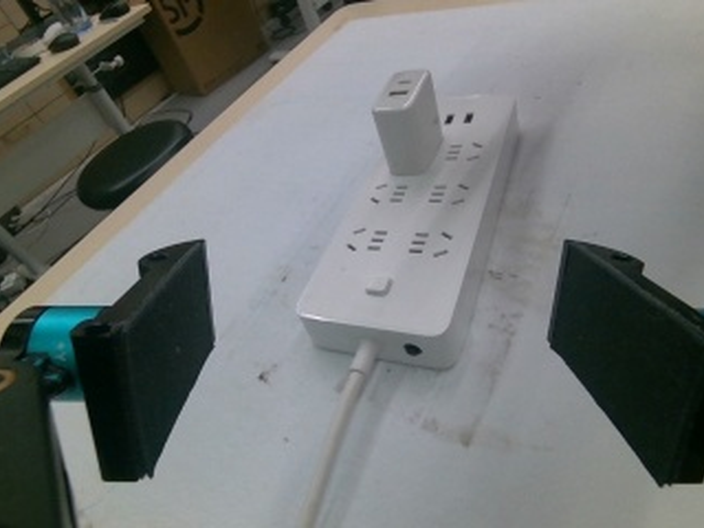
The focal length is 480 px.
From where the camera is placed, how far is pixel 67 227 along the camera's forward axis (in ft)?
6.38

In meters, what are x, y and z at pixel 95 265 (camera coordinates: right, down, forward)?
(-0.225, 0.001, 0.412)

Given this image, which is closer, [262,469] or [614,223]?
[262,469]

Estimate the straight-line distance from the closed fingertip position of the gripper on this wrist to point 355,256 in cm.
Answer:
16.4

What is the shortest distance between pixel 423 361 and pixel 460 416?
3.2cm

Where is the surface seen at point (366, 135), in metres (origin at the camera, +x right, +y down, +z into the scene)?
(0.012, -0.114, 0.425)

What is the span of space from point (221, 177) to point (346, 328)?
0.872ft

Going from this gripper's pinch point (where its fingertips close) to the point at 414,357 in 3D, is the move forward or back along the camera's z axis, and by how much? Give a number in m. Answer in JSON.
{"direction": "forward", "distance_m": 0.129}

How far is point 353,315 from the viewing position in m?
0.25

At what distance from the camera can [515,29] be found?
1.577 feet

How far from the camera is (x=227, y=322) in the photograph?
0.31m

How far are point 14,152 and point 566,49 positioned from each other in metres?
1.78

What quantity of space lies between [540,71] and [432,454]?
342 millimetres

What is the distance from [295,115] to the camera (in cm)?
49.3

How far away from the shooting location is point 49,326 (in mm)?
78

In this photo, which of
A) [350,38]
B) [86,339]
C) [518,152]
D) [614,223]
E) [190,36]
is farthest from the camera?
[190,36]

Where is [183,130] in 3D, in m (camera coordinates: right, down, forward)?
(-0.414, -0.327, 1.160)

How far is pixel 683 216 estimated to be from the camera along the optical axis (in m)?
0.27

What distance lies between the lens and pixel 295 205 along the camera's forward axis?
38.2cm

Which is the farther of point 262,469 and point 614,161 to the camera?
point 614,161

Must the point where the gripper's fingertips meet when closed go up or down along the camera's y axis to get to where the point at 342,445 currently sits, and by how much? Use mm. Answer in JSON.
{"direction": "down", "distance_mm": 81}

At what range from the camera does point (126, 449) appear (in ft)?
0.23

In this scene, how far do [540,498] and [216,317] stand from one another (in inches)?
8.60

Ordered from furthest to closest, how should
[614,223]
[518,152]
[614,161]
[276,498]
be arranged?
[518,152]
[614,161]
[614,223]
[276,498]

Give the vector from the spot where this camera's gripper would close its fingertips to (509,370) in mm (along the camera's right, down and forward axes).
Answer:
(70, 44, 120)

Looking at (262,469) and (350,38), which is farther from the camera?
(350,38)

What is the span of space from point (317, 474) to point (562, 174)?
0.786ft
